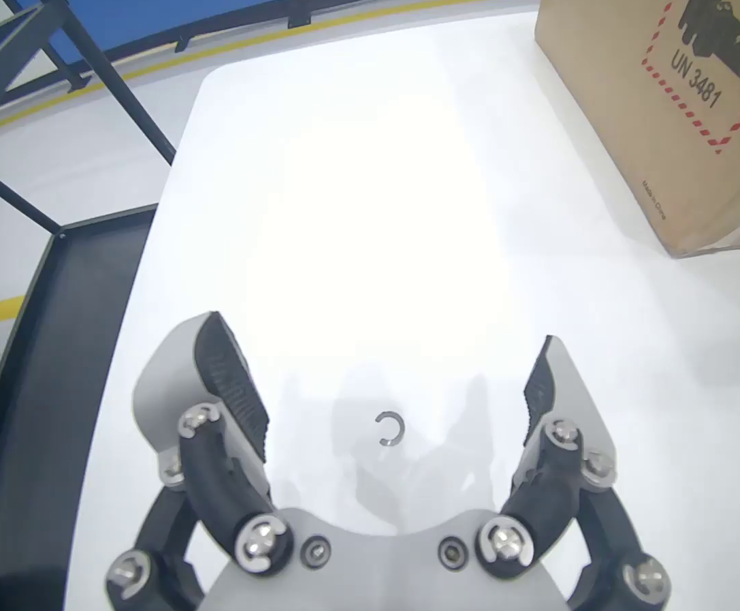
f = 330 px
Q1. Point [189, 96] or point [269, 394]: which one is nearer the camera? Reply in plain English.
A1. Of point [189, 96] and point [269, 394], the shallower in depth is point [269, 394].

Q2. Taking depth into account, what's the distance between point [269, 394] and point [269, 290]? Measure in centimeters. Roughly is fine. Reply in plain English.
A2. The straight-line distance between point [269, 394] and point [269, 290] is 8 centimetres.

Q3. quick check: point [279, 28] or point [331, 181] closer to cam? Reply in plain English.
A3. Of point [279, 28] and point [331, 181], nearest the camera position is point [331, 181].

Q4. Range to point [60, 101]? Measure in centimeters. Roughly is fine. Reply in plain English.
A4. Relative to the camera, point [60, 101] sits at a depth of 197 centimetres.

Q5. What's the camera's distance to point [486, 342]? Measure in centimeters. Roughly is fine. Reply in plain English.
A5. In camera coordinates, point [486, 342] has a depth of 20 centimetres.

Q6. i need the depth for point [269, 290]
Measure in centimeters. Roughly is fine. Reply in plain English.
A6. Relative to the camera, point [269, 290] sits at a depth of 25 centimetres.

